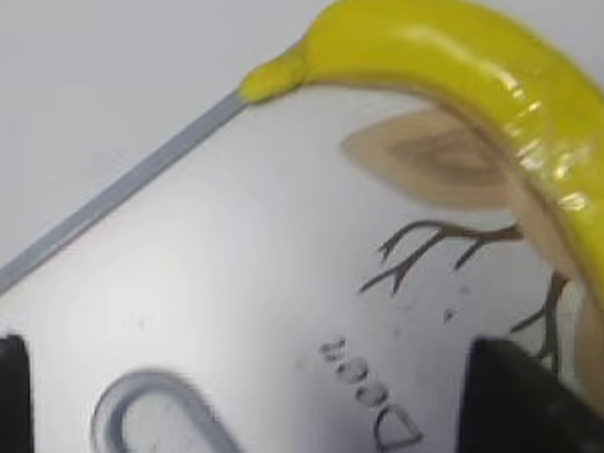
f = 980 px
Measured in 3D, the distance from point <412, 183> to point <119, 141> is 100 millimeters.
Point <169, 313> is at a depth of 323 millimeters.
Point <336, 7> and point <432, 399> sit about 128 millimeters from each other.
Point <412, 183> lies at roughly 325 millimeters from the camera.
